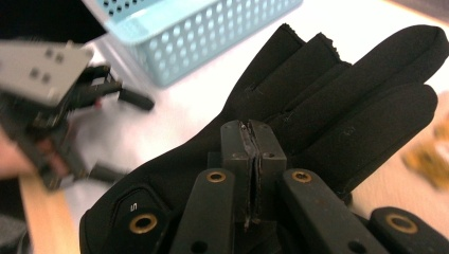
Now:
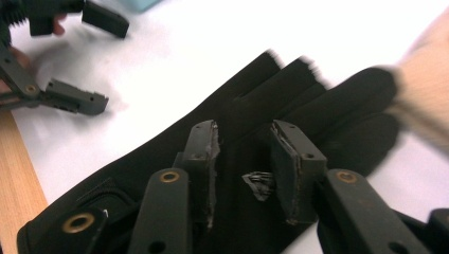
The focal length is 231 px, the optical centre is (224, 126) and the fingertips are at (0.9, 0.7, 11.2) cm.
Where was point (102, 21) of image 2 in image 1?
[133, 100]
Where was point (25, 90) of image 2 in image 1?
[79, 175]
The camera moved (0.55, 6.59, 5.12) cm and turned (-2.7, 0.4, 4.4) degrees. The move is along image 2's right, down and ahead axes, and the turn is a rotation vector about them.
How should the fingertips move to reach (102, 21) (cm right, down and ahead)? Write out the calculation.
In image 1: (133, 100)
Lens distortion: small
Corrected for the turn = (133, 100) rotated by (2.7, -0.4, -4.4) degrees = (128, 96)
Parallax in y = 96 - 21 = 75 px
Pixels from centre = 96 - 126 = -30 px
Depth = (focal length · move down - pixels from centre · move ahead) / parallax = (231 · 6.59 - (-30) · 5.12) / 75 = (1522.29 - (-153.6)) / 75 = 1675.89 / 75 = 22.3 cm
Right of the camera ≈ -11.9 cm
Down from the camera ≈ -10.3 cm
From the fingertips = (right, down, depth) - fingertips = (-11.9, -10.3, 22.3) - (0.9, 0.7, 11.2) = (-12.8, -11.0, 11.1) cm
Between the fingers? no
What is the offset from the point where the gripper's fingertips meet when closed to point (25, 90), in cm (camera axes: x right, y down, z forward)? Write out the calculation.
In image 1: (79, 175)
Lens distortion: small
Corrected for the turn = (79, 175) rotated by (2.7, -0.4, -4.4) degrees = (82, 175)
Parallax in y = 175 - 90 = 85 px
Pixels from centre = 175 - 126 = 49 px
Depth = (focal length · move down - pixels from centre · move ahead) / parallax = (231 · 6.59 - 49 · 5.12) / 85 = (1522.29 - 250.88) / 85 = 1271.41 / 85 = 15.0 cm
Right of the camera = (x - centre x) · depth / focal length = (25 - 224) · 15.0 / 231 = -12.9 cm
Down from the camera = (y - centre y) · depth / focal length = (90 - 126) · 15.0 / 231 = -2.3 cm
From the fingertips = (right, down, depth) - fingertips = (-12.9, -2.3, 15.0) - (0.9, 0.7, 11.2) = (-13.8, -3.0, 3.8) cm
Between the fingers? no
